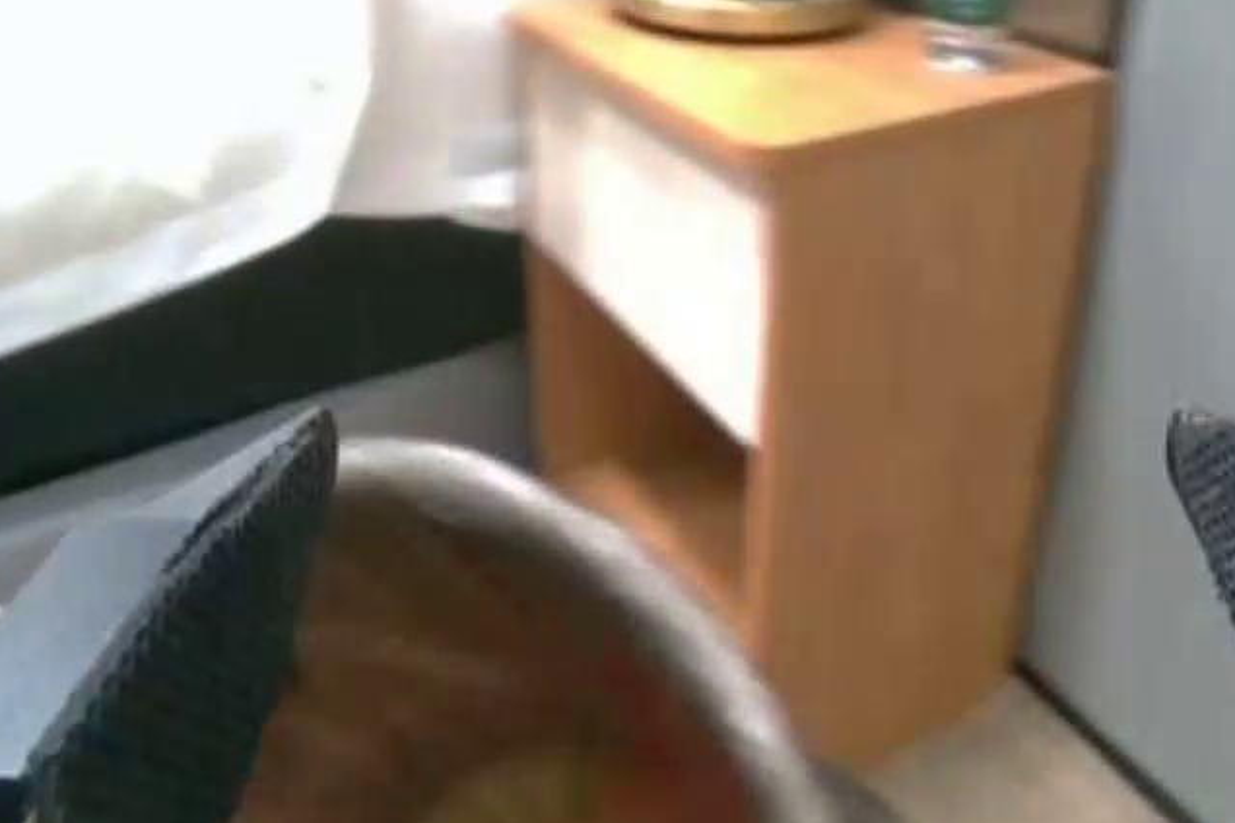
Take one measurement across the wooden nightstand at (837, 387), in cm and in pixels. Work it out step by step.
Actual size ~ 49.2 cm
Edges: (534, 368), (1059, 401)
Size in pixels = sqrt((1059 - 534)**2 + (401 - 368)**2) = 526 px
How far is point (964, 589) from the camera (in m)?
0.80
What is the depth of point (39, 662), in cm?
7.7
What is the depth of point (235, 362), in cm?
82.0
